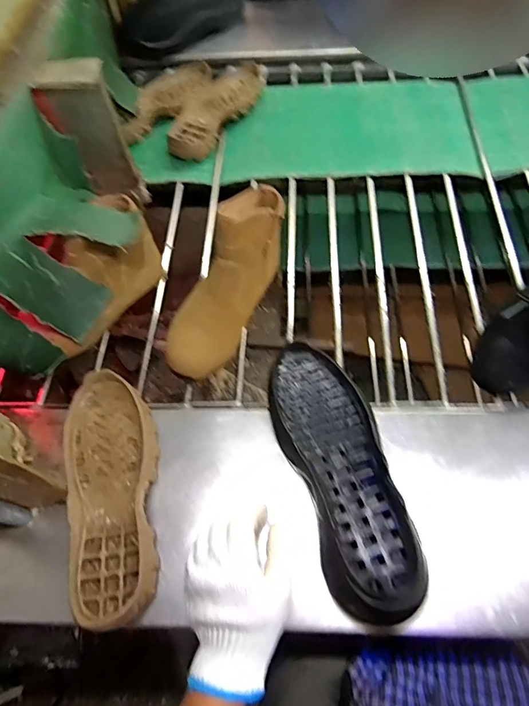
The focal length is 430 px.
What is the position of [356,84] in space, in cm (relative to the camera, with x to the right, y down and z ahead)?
(19.3, -56.4, 90.3)

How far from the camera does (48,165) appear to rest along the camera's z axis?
0.582 metres

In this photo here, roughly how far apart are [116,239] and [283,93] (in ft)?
1.909

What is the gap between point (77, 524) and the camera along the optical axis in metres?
0.463

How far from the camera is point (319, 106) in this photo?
0.886 metres

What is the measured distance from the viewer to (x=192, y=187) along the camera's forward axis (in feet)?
2.597

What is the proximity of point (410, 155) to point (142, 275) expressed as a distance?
1.751ft

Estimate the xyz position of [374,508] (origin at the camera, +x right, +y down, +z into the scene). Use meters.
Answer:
(0.120, 0.170, 0.469)

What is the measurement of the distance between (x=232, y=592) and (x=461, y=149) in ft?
2.723

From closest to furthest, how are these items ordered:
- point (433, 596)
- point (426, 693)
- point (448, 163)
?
point (433, 596) < point (426, 693) < point (448, 163)

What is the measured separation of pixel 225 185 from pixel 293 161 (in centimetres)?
14.5

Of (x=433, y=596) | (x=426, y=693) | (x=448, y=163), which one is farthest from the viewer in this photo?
(x=448, y=163)

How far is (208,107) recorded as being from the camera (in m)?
0.854

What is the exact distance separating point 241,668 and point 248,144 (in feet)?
2.748

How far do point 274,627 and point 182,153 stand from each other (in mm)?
760

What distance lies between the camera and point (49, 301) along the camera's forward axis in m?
0.551

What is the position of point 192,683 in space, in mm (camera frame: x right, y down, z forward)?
(-64, 296, 386)

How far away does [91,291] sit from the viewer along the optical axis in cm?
59.5

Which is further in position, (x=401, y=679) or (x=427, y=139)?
(x=427, y=139)

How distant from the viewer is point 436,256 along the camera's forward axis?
3.757ft

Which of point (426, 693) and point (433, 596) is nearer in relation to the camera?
point (433, 596)

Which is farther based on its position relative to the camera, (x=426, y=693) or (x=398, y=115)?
(x=398, y=115)

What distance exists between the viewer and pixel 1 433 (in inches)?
18.95
